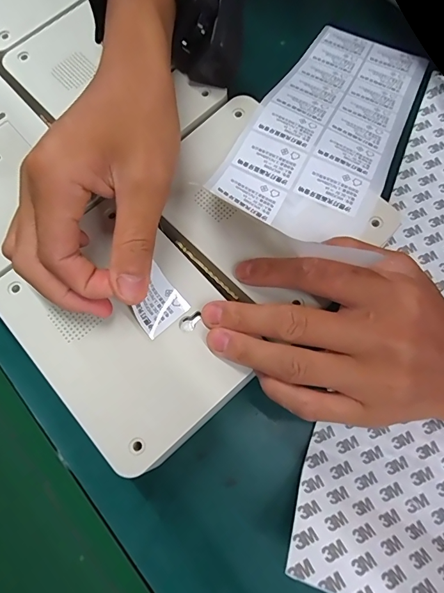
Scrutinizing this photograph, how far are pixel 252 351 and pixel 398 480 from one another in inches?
5.12

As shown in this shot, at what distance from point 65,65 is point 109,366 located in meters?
0.218

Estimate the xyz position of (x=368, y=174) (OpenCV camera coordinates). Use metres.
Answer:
(0.092, -0.077, 0.243)

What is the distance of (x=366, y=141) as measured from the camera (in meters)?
0.261

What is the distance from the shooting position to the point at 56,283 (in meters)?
0.200

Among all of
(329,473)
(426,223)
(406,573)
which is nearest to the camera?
(406,573)

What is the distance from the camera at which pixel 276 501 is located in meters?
0.237

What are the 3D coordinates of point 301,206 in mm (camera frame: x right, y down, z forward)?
(49, -55, 237)

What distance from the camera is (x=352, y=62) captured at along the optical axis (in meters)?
0.321

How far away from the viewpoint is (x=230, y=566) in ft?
0.749

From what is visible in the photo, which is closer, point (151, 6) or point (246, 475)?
point (151, 6)

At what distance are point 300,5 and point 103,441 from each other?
0.425 meters

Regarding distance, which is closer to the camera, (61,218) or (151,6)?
(61,218)

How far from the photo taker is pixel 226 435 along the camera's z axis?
25.1 centimetres

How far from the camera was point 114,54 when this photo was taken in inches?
7.79

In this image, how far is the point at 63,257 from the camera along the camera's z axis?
18.7cm

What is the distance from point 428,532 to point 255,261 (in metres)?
0.184

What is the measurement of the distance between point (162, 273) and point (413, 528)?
0.206 m

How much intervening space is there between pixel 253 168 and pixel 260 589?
252mm

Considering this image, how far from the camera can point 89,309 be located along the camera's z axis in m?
0.207

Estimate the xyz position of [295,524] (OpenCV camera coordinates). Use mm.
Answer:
(40, 124, 209)

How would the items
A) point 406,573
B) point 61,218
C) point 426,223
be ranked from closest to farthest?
point 61,218 → point 406,573 → point 426,223

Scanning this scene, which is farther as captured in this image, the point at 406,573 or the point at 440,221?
the point at 440,221
